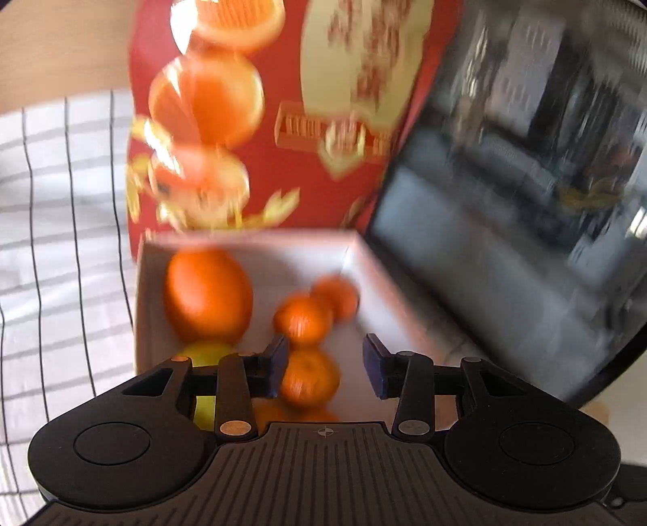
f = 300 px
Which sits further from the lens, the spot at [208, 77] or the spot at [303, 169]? the spot at [303, 169]
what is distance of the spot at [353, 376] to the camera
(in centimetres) ~24.8 centimeters
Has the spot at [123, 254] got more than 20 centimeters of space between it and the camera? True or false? true
